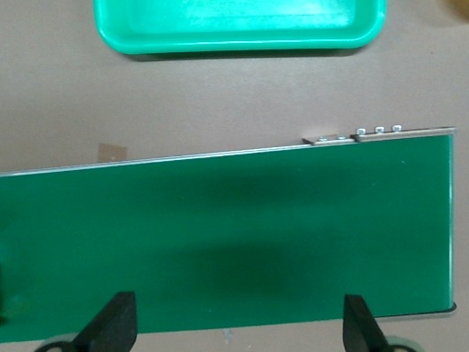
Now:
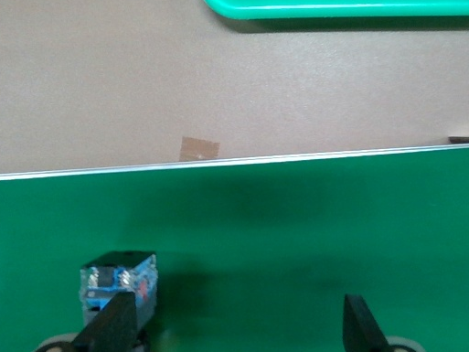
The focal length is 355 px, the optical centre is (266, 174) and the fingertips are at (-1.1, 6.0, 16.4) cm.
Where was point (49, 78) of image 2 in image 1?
out of view
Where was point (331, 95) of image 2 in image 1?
[210, 108]
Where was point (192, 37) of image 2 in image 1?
[101, 66]
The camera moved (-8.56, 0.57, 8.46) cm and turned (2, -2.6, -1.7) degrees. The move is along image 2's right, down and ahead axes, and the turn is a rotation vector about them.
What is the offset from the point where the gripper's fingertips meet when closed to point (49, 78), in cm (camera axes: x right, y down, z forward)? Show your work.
Match in image 1: out of view, so can't triangulate
Depth: about 27.5 cm
Right of the camera: about -17.0 cm
Down from the camera: about -7.6 cm
Offset = (right, down, depth) - fingertips = (-17.0, -7.6, 27.5) - (-1.1, 6.0, 16.4) = (-15.9, -13.6, 11.1) cm
Would the fingertips close on that exact spot? no
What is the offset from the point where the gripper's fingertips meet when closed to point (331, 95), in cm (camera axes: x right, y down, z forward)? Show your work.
Match in image 1: (210, 108)
Lens distortion: small
Without the rotation = (210, 108) rotated by (-2, 2.6, 1.7) degrees = (228, 120)
Disparity in x = 228 - 331 = -103 px
Pixels from centre = 228 - 266 = -38 px
Depth = (focal length * move right - pixels from centre * move ahead) / disparity = (355 * (-8.56) - (-38) * 8.46) / (-103) = (-3038.8 - (-321.48)) / (-103) = -2717.32 / (-103) = 26.4 cm
Right of the camera = (x - centre x) * depth / focal length = (331 - 266) * 26.4 / 355 = 4.8 cm
Down from the camera = (y - centre y) * depth / focal length = (95 - 174) * 26.4 / 355 = -5.9 cm
Offset = (right, down, depth) - fingertips = (4.8, -5.9, 26.4) - (-1.1, 6.0, 16.4) = (5.9, -11.9, 10.0) cm
Would the fingertips close on that exact spot? no
